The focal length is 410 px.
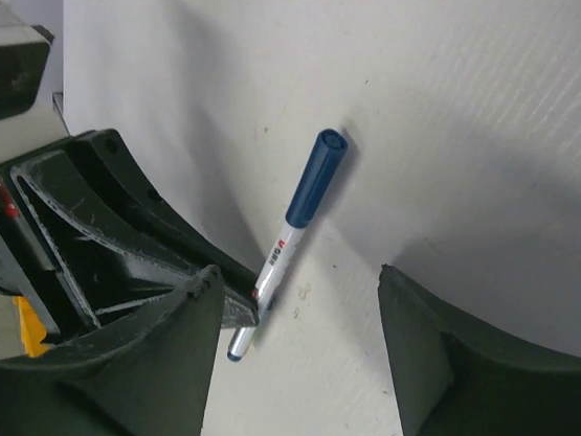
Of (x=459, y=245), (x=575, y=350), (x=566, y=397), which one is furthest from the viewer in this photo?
(x=459, y=245)

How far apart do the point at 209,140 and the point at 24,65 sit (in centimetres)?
9.9

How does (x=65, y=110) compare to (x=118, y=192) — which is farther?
(x=65, y=110)

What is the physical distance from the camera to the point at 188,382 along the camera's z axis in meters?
0.101

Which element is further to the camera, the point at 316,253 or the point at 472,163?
the point at 316,253

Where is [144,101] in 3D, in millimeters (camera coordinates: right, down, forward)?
(-118, -94, 337)

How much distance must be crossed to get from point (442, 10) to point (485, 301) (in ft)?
0.291

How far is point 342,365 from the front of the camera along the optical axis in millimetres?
175

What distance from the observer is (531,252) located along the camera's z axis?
108 mm

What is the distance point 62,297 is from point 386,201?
16.4 cm

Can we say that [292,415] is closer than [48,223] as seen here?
No

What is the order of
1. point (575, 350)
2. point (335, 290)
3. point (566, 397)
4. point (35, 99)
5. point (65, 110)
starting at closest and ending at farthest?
point (566, 397)
point (575, 350)
point (335, 290)
point (35, 99)
point (65, 110)

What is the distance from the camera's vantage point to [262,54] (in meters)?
0.199

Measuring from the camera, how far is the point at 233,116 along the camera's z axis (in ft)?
0.742

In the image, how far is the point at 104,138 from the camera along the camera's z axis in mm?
207

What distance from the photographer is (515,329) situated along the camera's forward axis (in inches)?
4.47

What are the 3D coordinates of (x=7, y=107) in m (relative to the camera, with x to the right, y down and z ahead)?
(-0.128, -0.050, 0.189)

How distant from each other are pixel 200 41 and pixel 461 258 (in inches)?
7.95

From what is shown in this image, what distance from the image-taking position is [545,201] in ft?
0.340

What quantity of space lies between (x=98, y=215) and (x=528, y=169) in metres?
0.168

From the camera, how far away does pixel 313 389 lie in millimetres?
195

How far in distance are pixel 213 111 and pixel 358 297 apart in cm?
14.5

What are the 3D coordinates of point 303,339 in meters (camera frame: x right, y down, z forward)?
(0.006, 0.059, 0.197)
